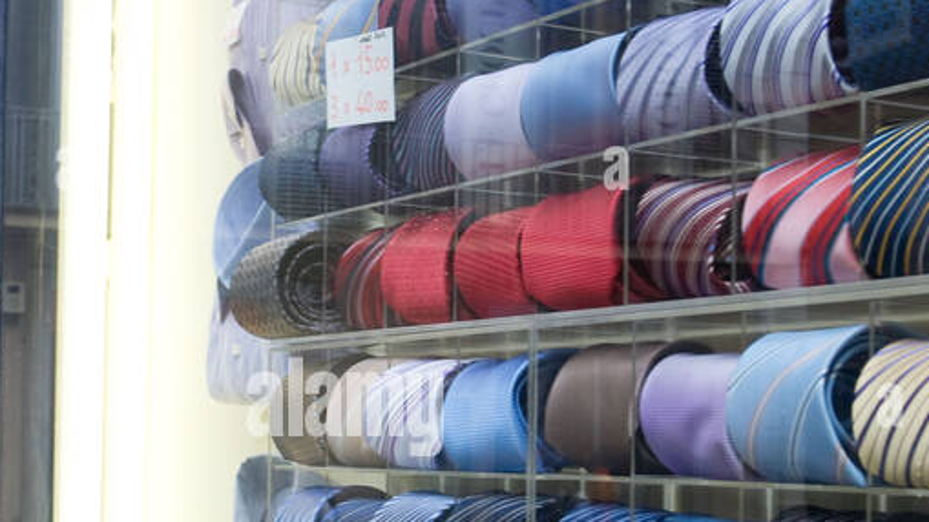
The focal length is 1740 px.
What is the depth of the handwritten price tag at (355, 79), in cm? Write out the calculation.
Edges: (367, 31), (366, 127)
Real span ≈ 9.4 cm
Span in pixels = sqrt((367 - 366)^2 + (127 - 31)^2) = 96 px
Distance from the camera = focal length * real span / span in pixels = 1740 * 9.4 / 96 = 170.4 cm
